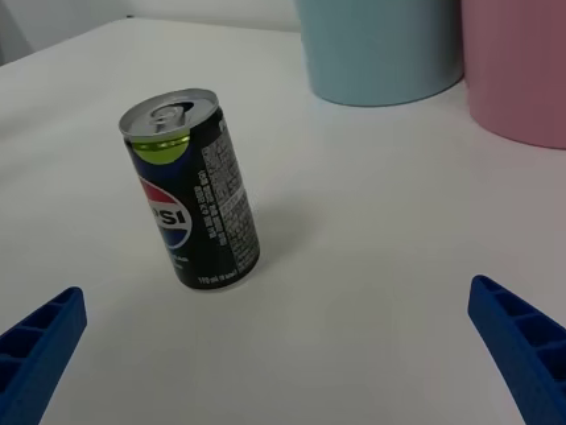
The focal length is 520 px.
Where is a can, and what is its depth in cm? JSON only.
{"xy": [184, 156], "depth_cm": 24.9}
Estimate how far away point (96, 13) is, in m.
1.06
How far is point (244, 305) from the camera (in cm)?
28.0
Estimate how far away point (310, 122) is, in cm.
45.1
